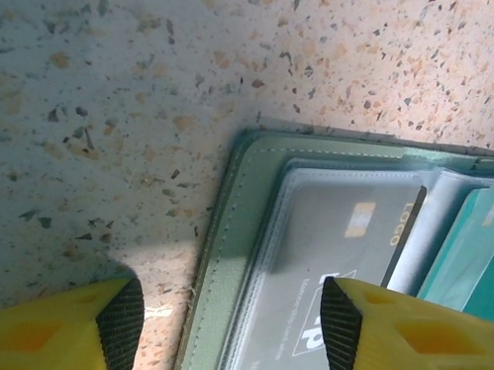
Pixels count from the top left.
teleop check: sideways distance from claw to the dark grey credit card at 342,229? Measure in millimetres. 31 right
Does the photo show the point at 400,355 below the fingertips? yes
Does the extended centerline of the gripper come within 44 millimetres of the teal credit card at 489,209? no
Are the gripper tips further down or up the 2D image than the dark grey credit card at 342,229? down
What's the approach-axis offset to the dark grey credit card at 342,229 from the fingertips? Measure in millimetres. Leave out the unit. 18
